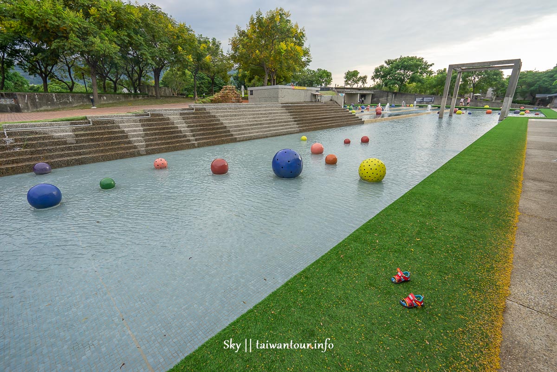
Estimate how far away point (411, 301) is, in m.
2.857
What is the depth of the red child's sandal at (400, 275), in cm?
324.4
